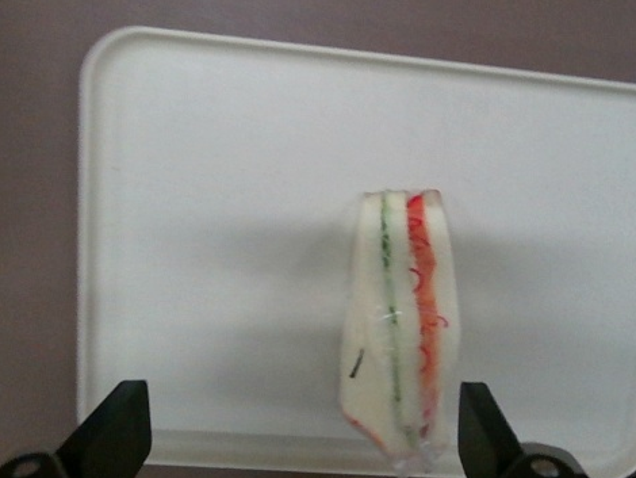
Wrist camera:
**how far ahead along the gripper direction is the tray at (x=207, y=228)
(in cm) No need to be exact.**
16 cm.

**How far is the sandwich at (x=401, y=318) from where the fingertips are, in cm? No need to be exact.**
13 cm.

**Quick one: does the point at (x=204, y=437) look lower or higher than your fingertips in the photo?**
Lower.

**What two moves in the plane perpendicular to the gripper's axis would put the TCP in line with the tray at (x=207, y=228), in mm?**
Left: 72 mm, up: 22 mm.

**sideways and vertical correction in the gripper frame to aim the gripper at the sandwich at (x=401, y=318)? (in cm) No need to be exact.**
Right: 4 cm, down: 2 cm.

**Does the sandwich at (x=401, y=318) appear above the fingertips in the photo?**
Yes.

